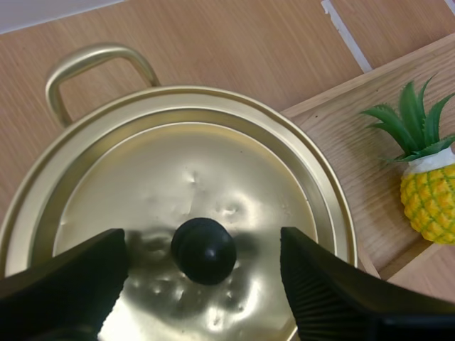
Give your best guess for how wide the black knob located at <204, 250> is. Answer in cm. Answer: Just about 2.9 centimetres.
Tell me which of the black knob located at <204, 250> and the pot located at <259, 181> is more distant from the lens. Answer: That's the pot.
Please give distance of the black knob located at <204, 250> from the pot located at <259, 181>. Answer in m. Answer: ~0.057 metres
